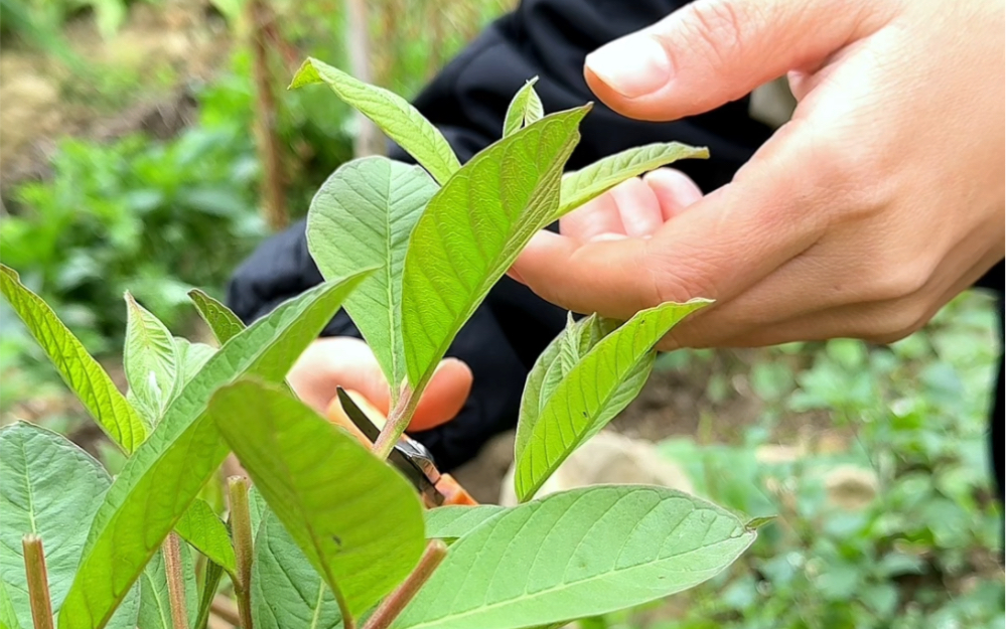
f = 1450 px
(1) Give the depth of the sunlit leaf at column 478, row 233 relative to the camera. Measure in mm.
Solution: 348 mm
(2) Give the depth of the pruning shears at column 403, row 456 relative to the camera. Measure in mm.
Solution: 428 mm
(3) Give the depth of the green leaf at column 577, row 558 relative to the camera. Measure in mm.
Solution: 338 mm
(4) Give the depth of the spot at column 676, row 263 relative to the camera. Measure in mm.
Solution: 579 mm
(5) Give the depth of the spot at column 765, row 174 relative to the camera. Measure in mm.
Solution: 586 mm
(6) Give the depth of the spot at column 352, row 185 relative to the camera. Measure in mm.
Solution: 403 mm
